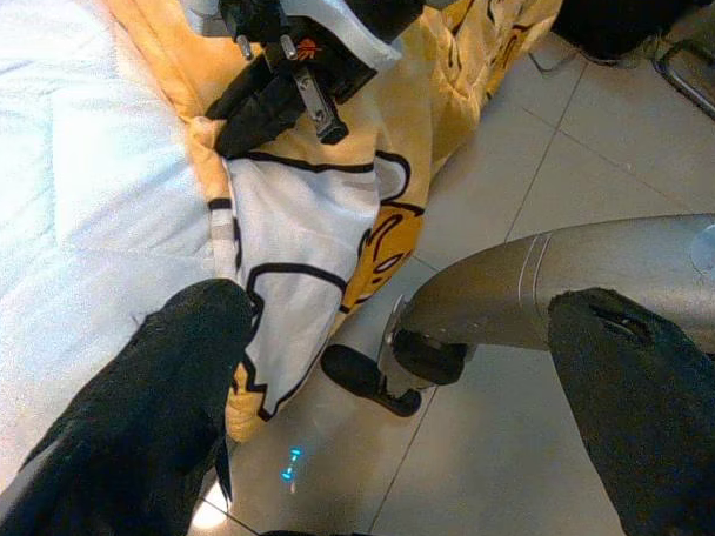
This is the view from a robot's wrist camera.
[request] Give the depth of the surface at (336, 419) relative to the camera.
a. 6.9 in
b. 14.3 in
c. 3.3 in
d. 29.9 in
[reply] d
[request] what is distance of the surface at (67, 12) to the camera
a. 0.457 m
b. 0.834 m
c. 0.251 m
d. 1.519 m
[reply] c
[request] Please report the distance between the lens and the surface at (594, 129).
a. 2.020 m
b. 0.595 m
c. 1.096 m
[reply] c
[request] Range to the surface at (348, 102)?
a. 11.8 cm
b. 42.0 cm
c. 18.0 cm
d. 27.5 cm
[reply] d
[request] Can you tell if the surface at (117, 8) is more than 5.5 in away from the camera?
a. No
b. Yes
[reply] b
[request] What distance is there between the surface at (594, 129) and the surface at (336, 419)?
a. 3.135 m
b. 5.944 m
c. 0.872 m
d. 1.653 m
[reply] c
